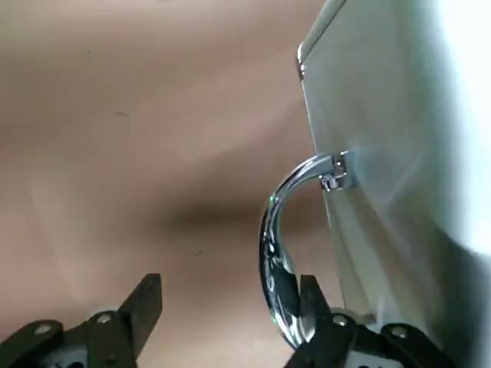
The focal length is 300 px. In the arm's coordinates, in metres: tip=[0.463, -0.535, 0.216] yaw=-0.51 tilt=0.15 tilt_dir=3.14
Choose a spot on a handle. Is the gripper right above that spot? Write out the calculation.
Handle: pixel (327, 168)
Where the gripper would land: (266, 194)
Offset right in the image ≈ 0.052 m
Offset up in the image ≈ 0.056 m
Image right, in the arm's axes = (cos(yaw), sin(yaw)) = (cos(-0.51), sin(-0.51)) = (0.873, -0.488)
Image up, in the arm's axes = (-sin(yaw), cos(yaw)) = (0.488, 0.873)
Move = offset right × image right + offset up × image up = 0.052 × (0.873, -0.488) + 0.056 × (0.488, 0.873) = (0.073, 0.024) m
New position = tip + move = (0.463, -0.535) + (0.073, 0.024) = (0.536, -0.511) m
Length of the move = √(0.073² + 0.024²) = 0.077 m
Lined up (within 0.02 m)? 0.077 ≥ 0.02, so no
